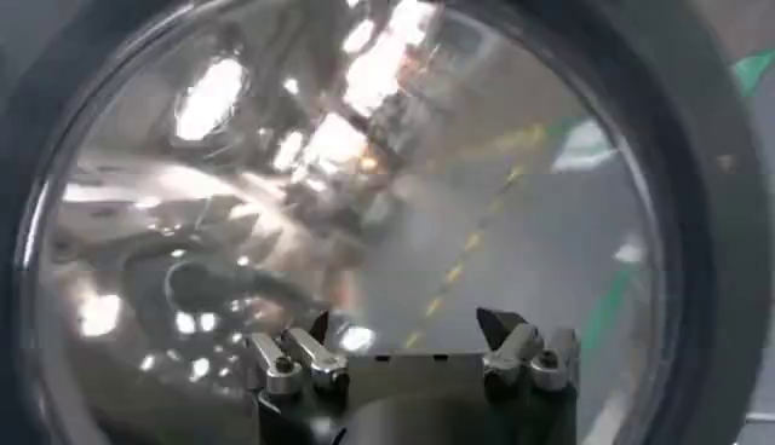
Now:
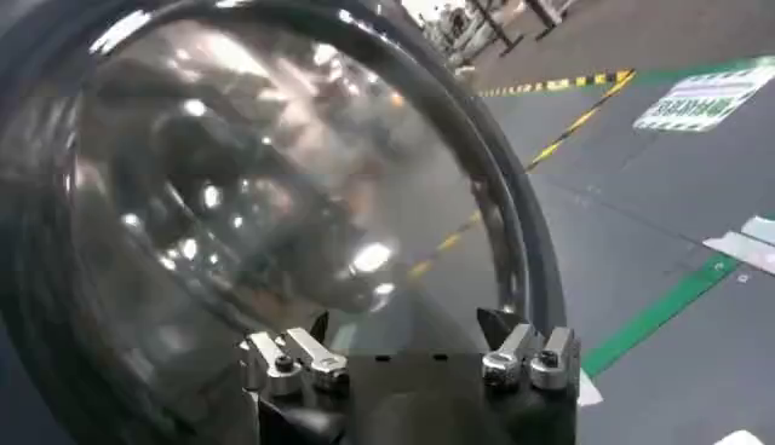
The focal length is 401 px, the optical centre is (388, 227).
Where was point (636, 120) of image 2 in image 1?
[554, 165]
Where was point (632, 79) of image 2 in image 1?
[545, 131]
